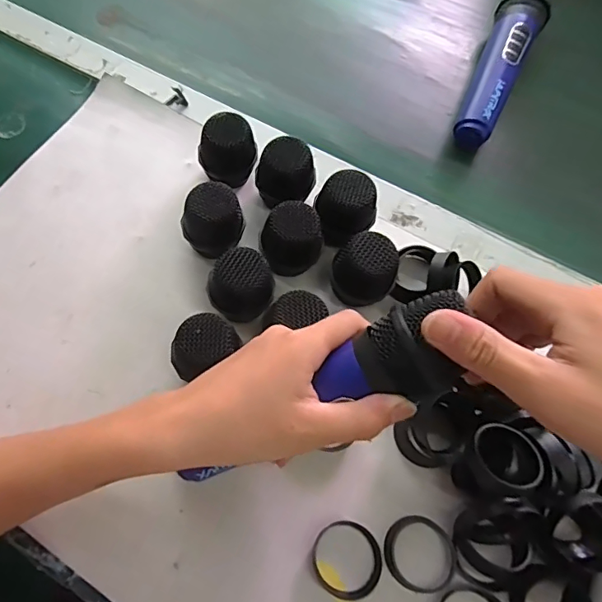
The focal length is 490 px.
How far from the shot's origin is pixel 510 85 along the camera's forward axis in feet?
1.551

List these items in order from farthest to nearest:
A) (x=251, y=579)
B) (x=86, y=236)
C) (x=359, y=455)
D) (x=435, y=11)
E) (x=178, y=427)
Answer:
1. (x=435, y=11)
2. (x=86, y=236)
3. (x=359, y=455)
4. (x=251, y=579)
5. (x=178, y=427)

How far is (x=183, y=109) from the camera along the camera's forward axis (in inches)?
17.55

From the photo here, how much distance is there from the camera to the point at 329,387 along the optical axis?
0.902 ft

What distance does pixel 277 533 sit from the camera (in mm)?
329

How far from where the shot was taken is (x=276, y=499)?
336 millimetres

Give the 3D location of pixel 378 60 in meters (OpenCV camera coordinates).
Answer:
(0.080, -0.255, 0.519)

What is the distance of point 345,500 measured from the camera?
0.339 meters

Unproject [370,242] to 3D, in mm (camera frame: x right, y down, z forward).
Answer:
(48, -42, 356)

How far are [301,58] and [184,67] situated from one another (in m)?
0.124

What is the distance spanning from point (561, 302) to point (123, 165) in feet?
1.152

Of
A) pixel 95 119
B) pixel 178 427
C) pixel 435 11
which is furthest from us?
pixel 435 11

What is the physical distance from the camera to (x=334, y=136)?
0.478 m

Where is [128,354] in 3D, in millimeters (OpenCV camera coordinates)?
(-132, 40, 358)

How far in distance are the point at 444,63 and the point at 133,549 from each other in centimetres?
52.7

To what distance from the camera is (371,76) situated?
1.675 ft

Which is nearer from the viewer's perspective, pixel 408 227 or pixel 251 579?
pixel 251 579

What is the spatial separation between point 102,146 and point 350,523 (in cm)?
37.0

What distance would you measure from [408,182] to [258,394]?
0.291 m

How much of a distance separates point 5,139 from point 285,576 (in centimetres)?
42.8

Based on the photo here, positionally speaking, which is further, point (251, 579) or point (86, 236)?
point (86, 236)

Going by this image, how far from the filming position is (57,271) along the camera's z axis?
0.376 m

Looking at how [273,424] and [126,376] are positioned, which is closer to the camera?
[273,424]
